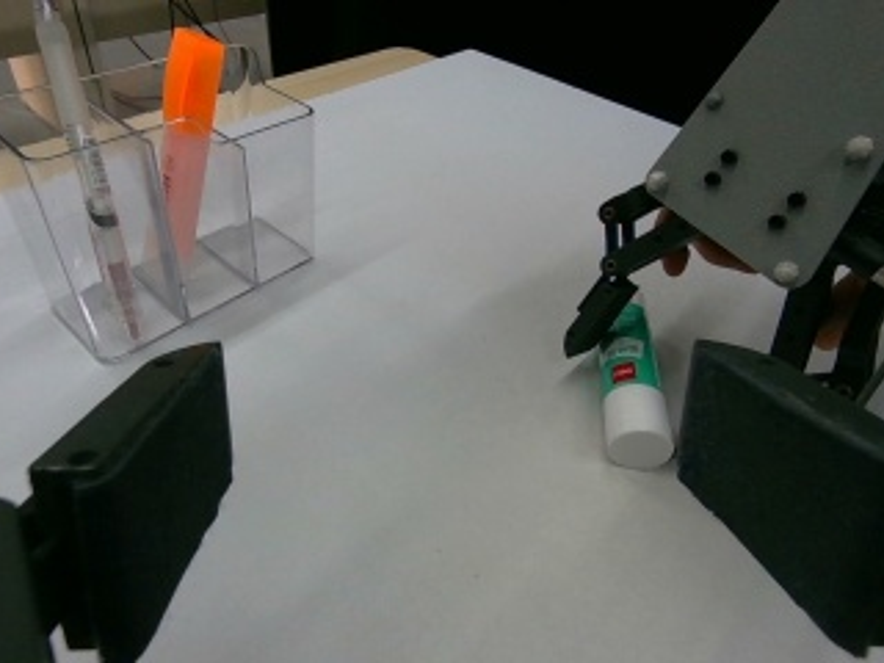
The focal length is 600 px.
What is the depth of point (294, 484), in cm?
23.5
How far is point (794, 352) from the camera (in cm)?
22.4
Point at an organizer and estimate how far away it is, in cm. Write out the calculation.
Position in the image: (122, 299)
Edges: (24, 240), (311, 116)
Size in the image = √((311 - 24)² + (240 - 116)²) = 313 px
Real size ≈ 13.4 cm
Depth = focal length × real size / size in the image = 600 × 13.4 / 313 = 25.7 cm
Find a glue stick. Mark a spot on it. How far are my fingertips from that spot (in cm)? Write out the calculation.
Where the fingertips would meet: pixel (459, 371), depth ≈ 11.4 cm
Glue stick: pixel (639, 435), depth ≈ 23.9 cm
Ahead = object depth - fingertip depth = 23.9 - 11.4 = 12.5 cm
Right of the fingertips ≈ 8.2 cm
Down from the fingertips ≈ 3.4 cm
Total distance = √(ahead² + right² + down²) = √(12.5² + 8.2² + 3.4²) = 15.3 cm
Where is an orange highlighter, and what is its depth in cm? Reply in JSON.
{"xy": [194, 48], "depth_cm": 25.3}
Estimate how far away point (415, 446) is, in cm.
25.4
